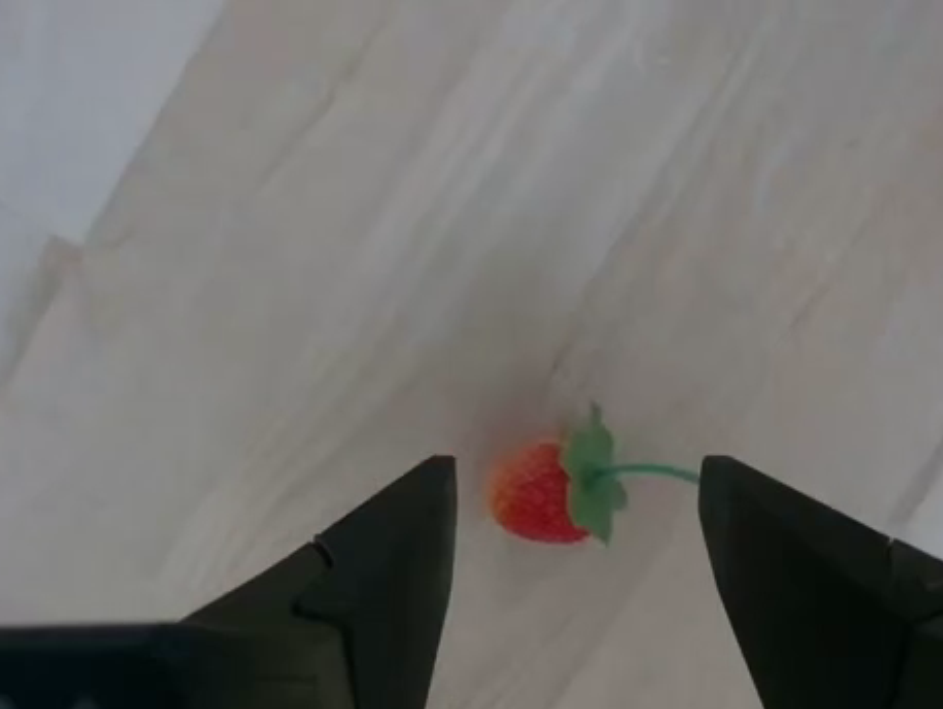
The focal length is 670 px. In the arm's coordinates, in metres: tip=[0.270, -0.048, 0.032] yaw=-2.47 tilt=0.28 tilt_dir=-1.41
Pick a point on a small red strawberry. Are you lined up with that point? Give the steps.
Small red strawberry: pixel (546, 493)
Spot straight below the gripper: (553, 452)
Gap right in the image ≈ -0.002 m
Gap up in the image ≈ -0.007 m
Image right, in the arm's axes = (cos(yaw), sin(yaw)) = (cos(-2.47), sin(-2.47)) = (-0.783, -0.622)
Image up, in the arm's axes = (-sin(yaw), cos(yaw)) = (0.622, -0.783)
Move = gap right × image right + gap up × image up = -0.002 × (-0.783, -0.622) + (-0.007) × (0.622, -0.783) = (-0.003, 0.007) m
New position = tip + move = (0.270, -0.048) + (-0.003, 0.007) = (0.267, -0.041) m
Distance to move = √((-0.003)² + 0.007²) = 0.008 m
Lined up (within 0.02 m)? 0.008 < 0.02, so yes
